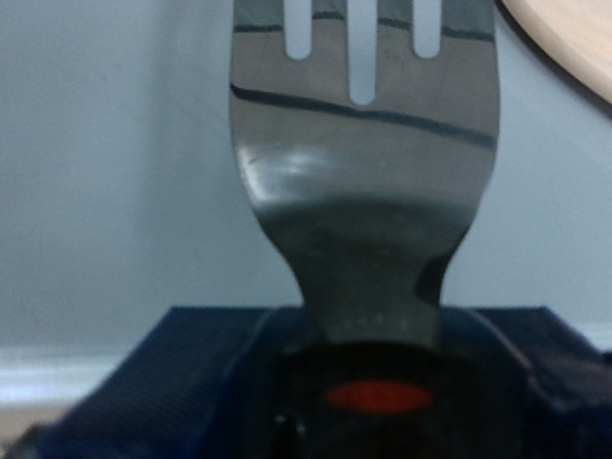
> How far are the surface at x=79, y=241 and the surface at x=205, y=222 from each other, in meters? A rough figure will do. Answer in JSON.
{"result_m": 0.03}
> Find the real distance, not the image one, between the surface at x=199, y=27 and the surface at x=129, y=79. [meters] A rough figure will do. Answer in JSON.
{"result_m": 0.03}
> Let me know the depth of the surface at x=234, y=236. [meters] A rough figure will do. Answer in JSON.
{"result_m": 0.17}
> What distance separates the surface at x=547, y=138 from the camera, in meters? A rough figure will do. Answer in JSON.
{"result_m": 0.20}
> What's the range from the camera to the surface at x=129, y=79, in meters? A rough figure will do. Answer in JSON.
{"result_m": 0.18}
